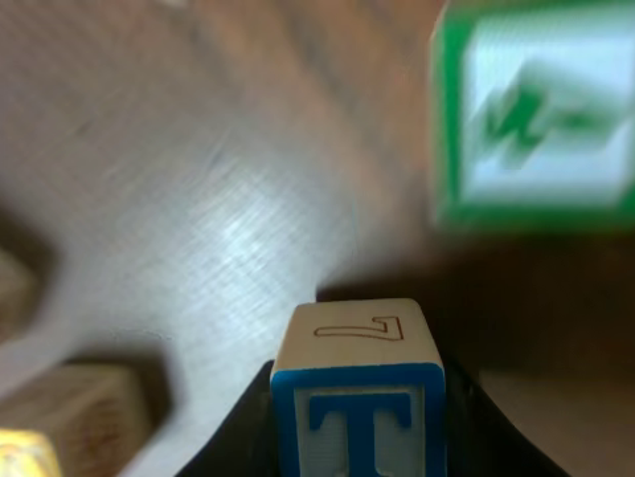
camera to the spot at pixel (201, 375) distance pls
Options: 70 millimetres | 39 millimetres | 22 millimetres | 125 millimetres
125 millimetres
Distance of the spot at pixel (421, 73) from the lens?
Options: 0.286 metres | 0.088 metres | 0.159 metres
0.088 metres
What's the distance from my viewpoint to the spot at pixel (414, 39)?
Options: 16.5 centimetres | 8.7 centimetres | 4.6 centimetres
8.7 centimetres
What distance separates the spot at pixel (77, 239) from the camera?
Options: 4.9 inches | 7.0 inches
4.9 inches
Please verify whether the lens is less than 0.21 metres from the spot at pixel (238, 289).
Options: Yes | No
Yes
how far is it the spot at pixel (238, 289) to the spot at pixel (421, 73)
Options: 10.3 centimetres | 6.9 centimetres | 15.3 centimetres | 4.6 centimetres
6.9 centimetres
